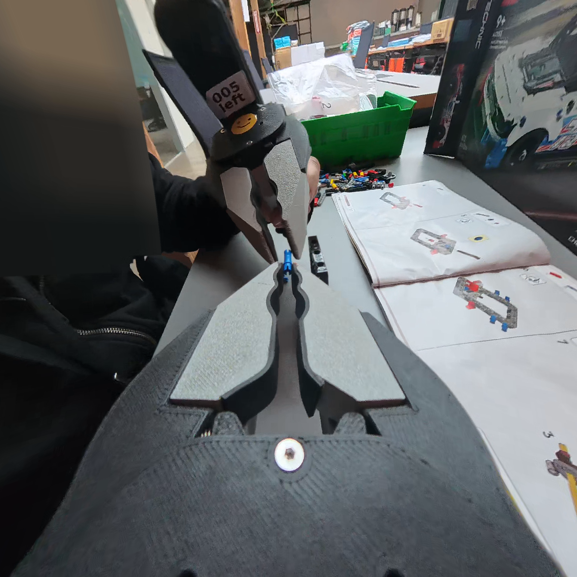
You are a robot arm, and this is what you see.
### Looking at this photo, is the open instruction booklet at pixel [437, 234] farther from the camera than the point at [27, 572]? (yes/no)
yes

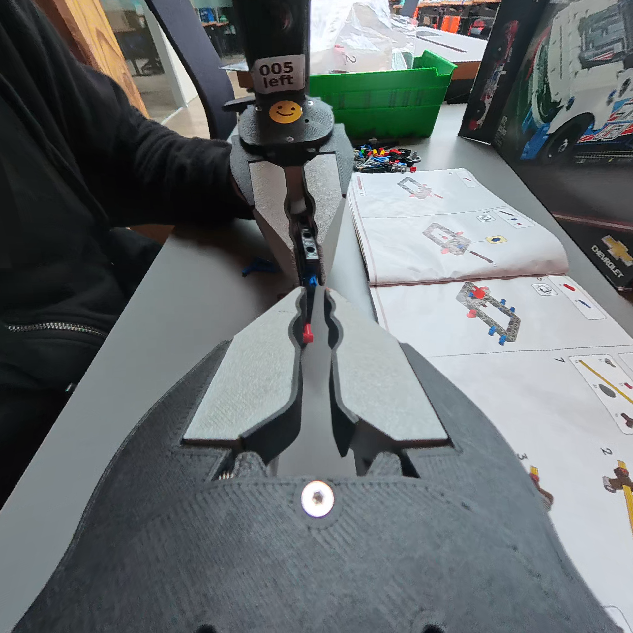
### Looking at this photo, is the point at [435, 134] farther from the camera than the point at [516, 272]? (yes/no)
yes

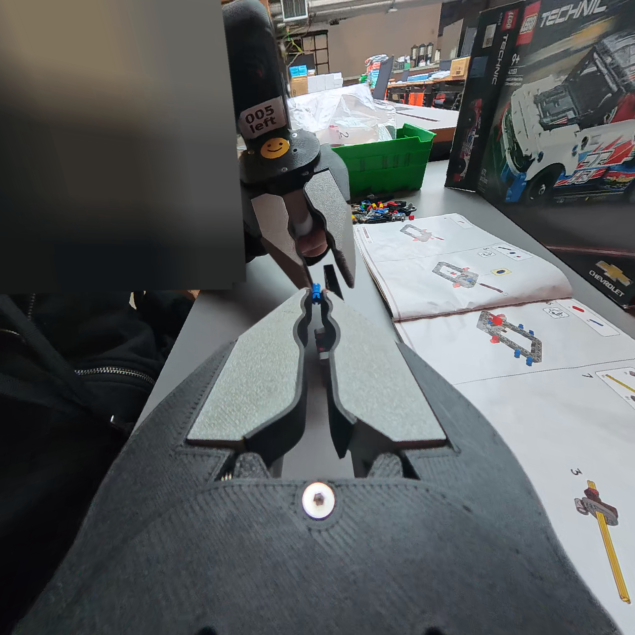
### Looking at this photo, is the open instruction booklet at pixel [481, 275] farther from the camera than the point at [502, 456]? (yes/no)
yes

